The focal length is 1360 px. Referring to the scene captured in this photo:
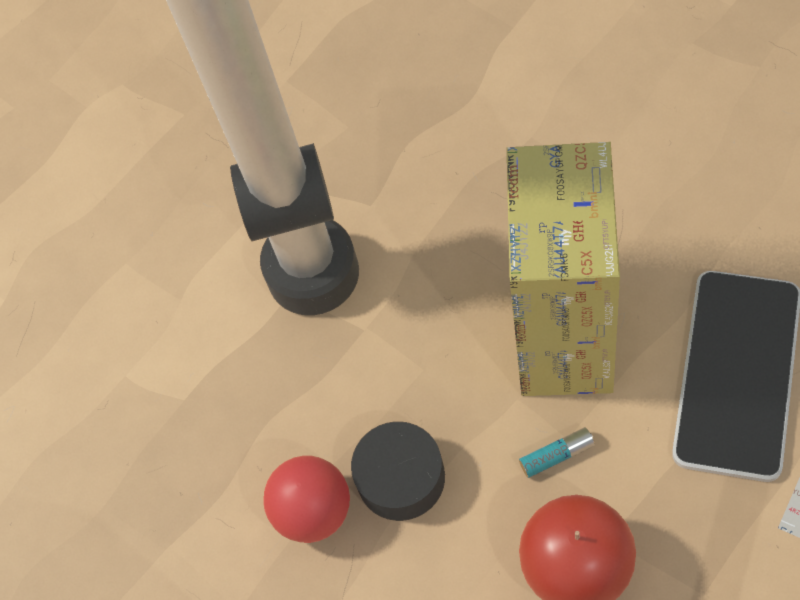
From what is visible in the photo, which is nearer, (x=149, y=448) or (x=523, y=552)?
(x=523, y=552)

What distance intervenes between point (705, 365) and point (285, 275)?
0.977 feet

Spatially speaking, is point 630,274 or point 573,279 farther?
point 630,274

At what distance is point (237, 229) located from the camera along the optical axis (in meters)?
1.024

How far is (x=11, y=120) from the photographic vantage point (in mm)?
1095

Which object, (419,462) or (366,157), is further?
(366,157)

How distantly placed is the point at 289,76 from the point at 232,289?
0.630ft

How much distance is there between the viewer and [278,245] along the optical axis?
0.922m

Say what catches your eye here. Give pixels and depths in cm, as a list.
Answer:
- battery (556,452): 90.0 cm
- cap (398,470): 89.3 cm

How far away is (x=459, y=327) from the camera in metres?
0.965

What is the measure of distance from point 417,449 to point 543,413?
0.094m

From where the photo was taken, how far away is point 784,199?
3.217ft

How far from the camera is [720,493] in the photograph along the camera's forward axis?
2.917 ft

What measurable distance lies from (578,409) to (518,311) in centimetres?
13.9

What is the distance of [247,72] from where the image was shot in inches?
28.88

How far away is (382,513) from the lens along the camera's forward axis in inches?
35.40

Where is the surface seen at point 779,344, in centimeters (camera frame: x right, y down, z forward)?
(25.8, 3.0, 92.2)

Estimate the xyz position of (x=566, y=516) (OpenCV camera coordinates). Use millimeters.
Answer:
(102, 132, 828)
